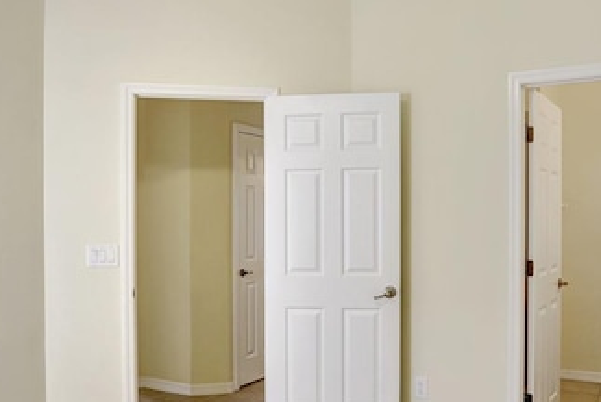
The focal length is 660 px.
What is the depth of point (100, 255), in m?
3.705
